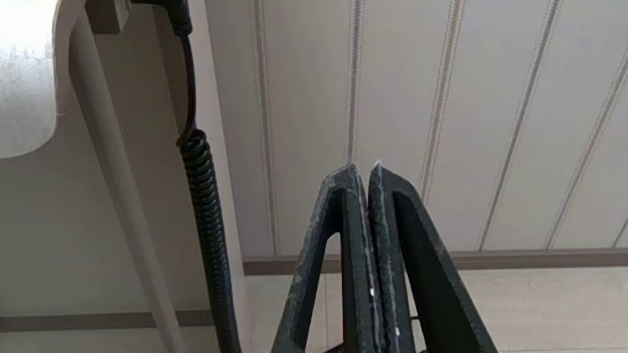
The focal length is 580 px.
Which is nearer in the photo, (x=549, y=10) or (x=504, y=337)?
(x=549, y=10)

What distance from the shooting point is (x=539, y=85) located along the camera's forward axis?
90.0 cm

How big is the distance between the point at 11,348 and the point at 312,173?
68.2cm

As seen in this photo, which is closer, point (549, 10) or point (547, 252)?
point (549, 10)

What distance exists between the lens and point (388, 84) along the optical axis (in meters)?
0.89

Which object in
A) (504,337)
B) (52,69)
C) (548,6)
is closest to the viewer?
(52,69)

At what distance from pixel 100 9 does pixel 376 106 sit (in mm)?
586

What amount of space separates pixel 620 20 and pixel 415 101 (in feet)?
1.01

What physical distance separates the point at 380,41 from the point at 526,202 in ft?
1.55

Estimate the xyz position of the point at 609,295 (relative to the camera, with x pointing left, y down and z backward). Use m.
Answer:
(-0.598, 0.241, -1.153)

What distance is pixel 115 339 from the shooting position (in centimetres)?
111.2

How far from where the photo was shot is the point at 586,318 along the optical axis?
3.680ft

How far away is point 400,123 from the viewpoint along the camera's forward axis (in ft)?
3.12

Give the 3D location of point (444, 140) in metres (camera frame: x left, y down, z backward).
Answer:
(-0.221, -0.060, -0.982)

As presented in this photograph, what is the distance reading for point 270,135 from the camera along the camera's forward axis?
3.155ft

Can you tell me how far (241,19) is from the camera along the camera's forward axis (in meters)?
0.80

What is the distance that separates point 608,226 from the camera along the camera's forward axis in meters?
1.16

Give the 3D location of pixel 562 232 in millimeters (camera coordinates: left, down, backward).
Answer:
(-507, 115, -1171)

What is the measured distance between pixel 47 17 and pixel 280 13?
21.03 inches

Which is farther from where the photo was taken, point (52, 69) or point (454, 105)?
point (454, 105)

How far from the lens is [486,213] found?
3.691 feet

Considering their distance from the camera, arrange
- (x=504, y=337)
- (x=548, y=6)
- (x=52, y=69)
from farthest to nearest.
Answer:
(x=504, y=337), (x=548, y=6), (x=52, y=69)

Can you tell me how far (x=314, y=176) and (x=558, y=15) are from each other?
0.46 metres
